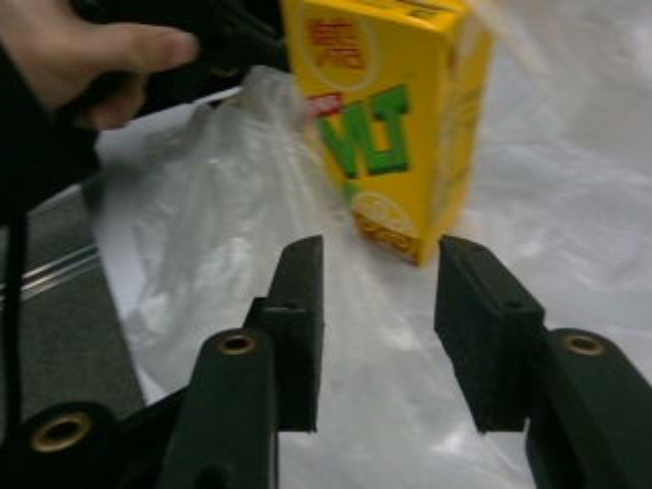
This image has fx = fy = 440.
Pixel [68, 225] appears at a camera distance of 1269mm.
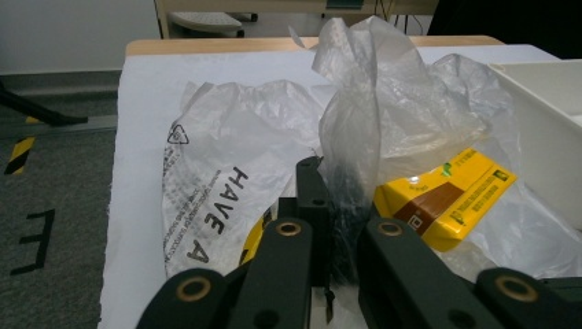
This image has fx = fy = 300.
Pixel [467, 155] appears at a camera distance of 146mm.
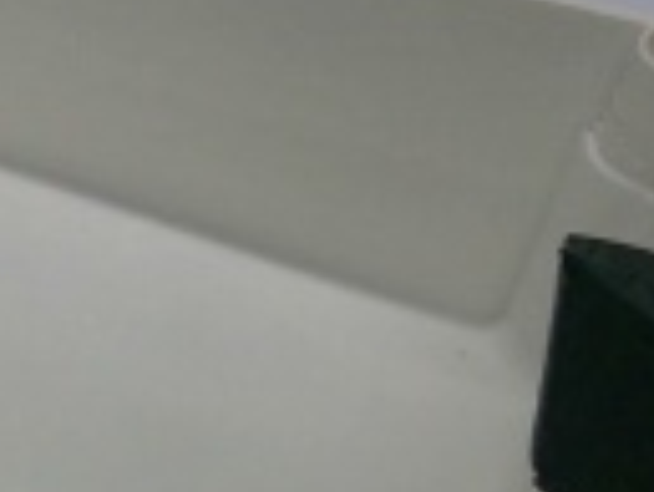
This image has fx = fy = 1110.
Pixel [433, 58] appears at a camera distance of 231mm.
